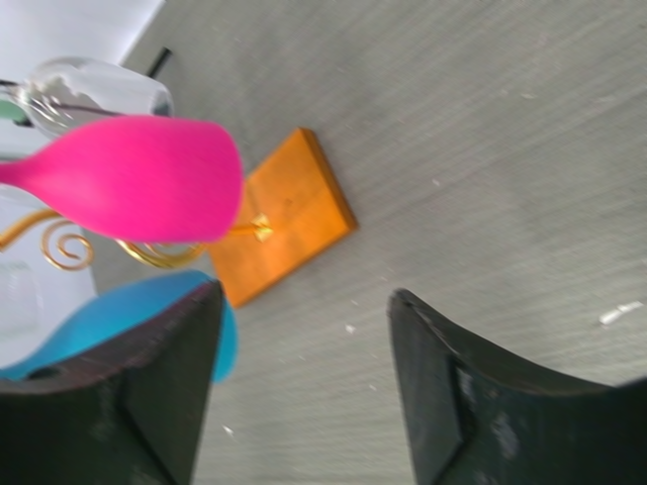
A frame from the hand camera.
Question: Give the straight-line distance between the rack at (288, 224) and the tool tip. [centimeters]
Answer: about 32.3 centimeters

